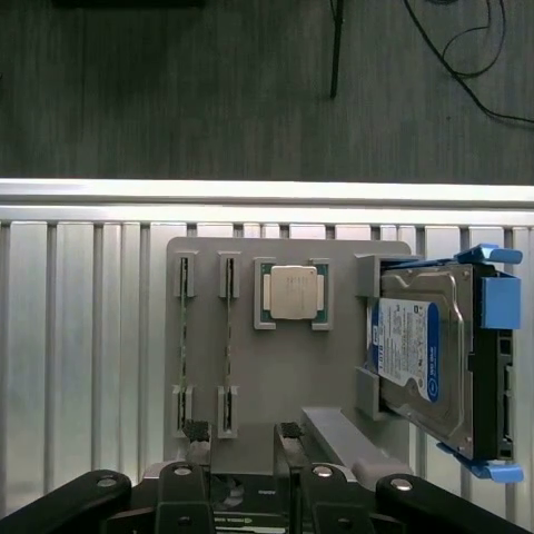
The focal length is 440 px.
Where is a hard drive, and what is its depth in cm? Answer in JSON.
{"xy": [441, 366], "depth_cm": 24.9}
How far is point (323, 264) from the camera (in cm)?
36.0
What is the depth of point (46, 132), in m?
1.201
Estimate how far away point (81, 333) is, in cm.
37.1
